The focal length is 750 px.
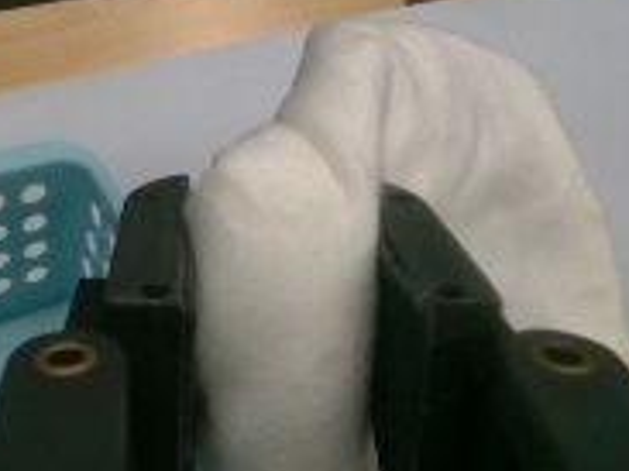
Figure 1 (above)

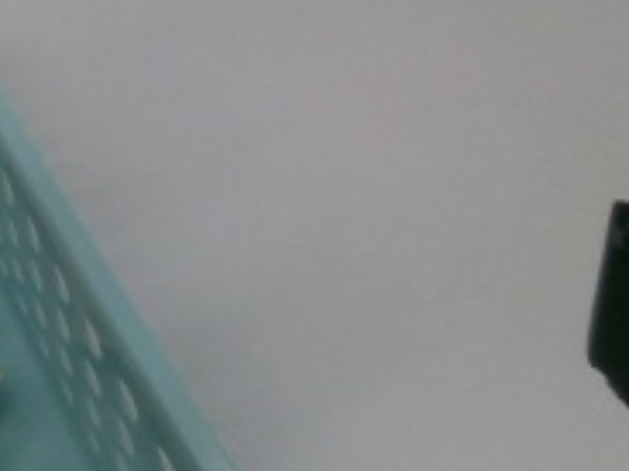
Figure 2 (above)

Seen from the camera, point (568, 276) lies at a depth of 27cm.
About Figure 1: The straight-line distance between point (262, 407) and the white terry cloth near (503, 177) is 8cm.
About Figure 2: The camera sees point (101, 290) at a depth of 14cm.
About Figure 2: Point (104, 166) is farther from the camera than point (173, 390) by 13cm.
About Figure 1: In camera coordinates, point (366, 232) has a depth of 9cm.
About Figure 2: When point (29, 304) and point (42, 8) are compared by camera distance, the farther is point (42, 8).
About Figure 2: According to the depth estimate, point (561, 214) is 28cm from the camera.
